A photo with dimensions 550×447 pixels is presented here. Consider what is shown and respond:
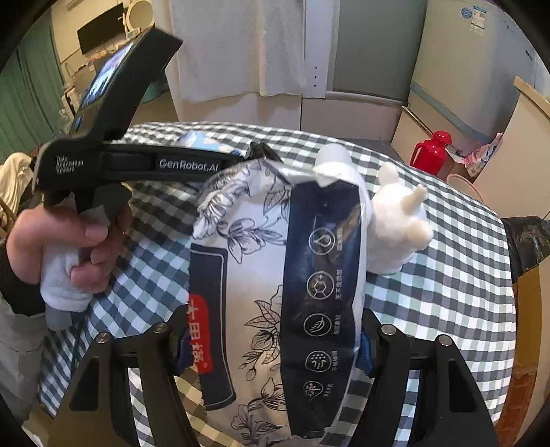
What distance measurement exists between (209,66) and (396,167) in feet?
2.81

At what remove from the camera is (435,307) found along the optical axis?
11.7 cm

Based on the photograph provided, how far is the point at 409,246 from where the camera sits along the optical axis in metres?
0.10

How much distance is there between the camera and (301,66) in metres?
0.70

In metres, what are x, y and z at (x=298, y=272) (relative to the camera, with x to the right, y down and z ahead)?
(0.008, 0.014, 0.070)

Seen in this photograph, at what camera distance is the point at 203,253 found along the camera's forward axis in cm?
6.5

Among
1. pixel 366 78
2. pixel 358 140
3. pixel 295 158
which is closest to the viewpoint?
pixel 295 158

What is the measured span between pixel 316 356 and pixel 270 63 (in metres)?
0.94

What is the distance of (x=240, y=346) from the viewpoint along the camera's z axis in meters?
0.07

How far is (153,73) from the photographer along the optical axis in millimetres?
81

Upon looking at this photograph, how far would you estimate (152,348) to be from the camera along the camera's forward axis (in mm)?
61

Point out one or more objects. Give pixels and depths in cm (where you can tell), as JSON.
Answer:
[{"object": "floral plastic bag", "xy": [275, 275], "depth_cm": 6.9}, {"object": "white plush toy", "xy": [400, 220], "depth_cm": 9.7}, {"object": "white bottle", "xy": [335, 159]}]

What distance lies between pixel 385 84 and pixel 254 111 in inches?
28.15

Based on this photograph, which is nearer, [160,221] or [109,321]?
[109,321]

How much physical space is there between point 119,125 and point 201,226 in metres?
0.08

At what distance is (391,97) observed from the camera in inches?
34.15

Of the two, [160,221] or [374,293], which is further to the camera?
[160,221]

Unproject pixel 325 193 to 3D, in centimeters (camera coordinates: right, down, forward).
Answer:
(1.7, -1.3, 7.1)
